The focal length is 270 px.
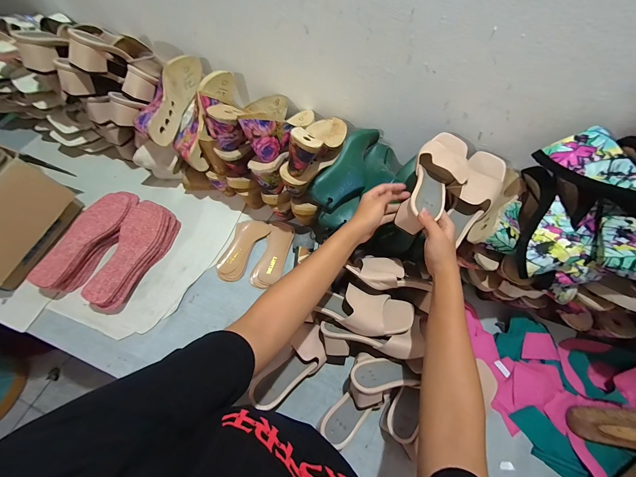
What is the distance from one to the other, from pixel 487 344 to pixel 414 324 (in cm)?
21.7

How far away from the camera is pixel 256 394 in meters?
0.481

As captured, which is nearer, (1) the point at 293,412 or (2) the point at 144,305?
(1) the point at 293,412

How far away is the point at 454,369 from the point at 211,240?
56.6 centimetres

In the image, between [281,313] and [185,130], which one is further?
[185,130]

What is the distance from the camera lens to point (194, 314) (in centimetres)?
58.7

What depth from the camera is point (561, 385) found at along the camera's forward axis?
54.3 cm

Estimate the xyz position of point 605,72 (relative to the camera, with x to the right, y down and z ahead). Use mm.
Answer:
(416, -240, 390)

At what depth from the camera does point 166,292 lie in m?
0.603

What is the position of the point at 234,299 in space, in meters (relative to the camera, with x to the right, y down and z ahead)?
(-0.188, 0.137, 0.604)

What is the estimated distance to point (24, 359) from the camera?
3.445ft

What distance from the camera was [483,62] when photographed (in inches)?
17.32

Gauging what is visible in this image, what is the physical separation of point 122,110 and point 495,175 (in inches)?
31.62

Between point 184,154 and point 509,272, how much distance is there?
0.700m

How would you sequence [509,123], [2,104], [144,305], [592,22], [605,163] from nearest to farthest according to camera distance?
[592,22] → [605,163] → [509,123] → [144,305] → [2,104]

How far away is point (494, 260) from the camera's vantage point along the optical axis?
512mm

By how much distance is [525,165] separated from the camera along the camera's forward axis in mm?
538

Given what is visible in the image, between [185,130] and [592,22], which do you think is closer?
[592,22]

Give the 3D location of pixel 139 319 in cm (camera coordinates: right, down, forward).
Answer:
(-37.9, 17.3, 57.2)

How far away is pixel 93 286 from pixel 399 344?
599 mm

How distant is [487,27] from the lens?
1.313 ft

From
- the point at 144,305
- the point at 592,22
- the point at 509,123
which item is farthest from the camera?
the point at 144,305

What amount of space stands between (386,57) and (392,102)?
0.310ft
